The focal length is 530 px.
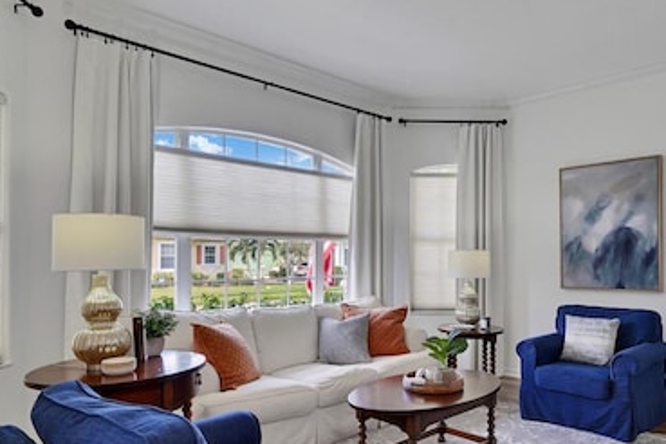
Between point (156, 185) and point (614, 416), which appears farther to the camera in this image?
point (156, 185)

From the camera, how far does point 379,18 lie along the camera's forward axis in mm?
3815

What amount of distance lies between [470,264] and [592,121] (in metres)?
1.79

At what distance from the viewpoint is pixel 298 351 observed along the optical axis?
160 inches

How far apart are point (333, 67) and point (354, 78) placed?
1.11 ft

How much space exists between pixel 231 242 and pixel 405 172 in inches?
83.5

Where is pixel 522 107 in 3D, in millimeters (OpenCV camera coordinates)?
(1979, -1179, 5424)

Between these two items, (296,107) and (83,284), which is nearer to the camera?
(83,284)

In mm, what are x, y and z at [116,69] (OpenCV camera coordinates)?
(-1398, -987, 3686)

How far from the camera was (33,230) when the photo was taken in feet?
11.0

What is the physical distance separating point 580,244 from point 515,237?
0.73 m

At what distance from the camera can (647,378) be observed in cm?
353

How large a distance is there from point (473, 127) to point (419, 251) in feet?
4.66

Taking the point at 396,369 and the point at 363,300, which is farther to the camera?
the point at 363,300

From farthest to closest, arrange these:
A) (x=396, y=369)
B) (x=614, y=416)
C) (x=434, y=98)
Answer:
(x=434, y=98) > (x=396, y=369) > (x=614, y=416)

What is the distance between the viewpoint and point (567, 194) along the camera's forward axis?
4.92 meters

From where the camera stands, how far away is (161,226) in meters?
4.05

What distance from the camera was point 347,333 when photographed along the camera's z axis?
13.6 ft

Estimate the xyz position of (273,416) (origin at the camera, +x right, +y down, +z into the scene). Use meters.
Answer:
(-0.36, 1.20, 3.24)

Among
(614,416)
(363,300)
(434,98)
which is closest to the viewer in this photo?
(614,416)

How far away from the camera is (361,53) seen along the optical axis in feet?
14.6

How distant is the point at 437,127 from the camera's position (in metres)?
5.66

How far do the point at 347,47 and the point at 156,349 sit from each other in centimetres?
275
